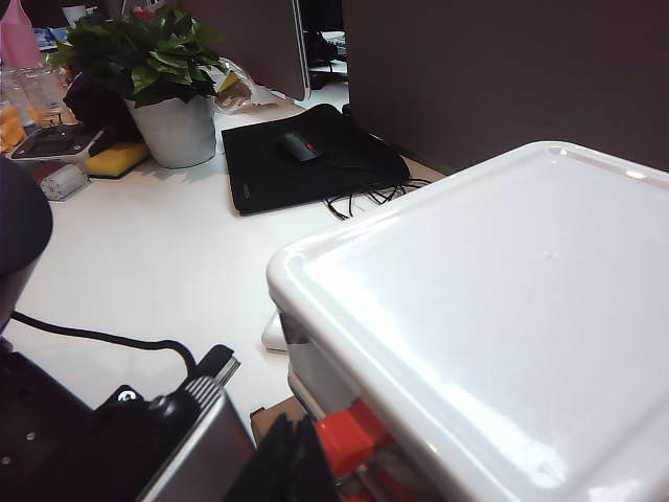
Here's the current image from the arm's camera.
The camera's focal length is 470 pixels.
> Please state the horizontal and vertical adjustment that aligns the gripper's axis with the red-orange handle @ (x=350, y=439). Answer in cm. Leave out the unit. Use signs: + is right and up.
1.1, -3.6
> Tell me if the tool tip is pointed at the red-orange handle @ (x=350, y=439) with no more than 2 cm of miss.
no
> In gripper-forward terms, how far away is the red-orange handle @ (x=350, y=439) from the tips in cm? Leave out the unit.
2.6
